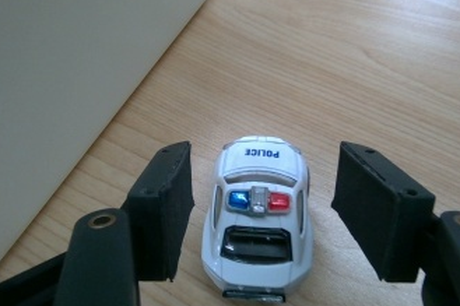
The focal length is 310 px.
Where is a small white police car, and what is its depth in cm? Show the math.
Position in the image: (257, 222)
Endpoints: (207, 213), (311, 223)
Span in pixels = √((311 - 207)² + (223 - 213)²) = 104 px
Actual span ≈ 3.2 cm
Distance from the camera = focal length × actual span / span in pixels = 310 × 3.2 / 104 = 9.5 cm
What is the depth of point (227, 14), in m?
0.191
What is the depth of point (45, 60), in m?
0.107
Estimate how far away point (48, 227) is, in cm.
13.9
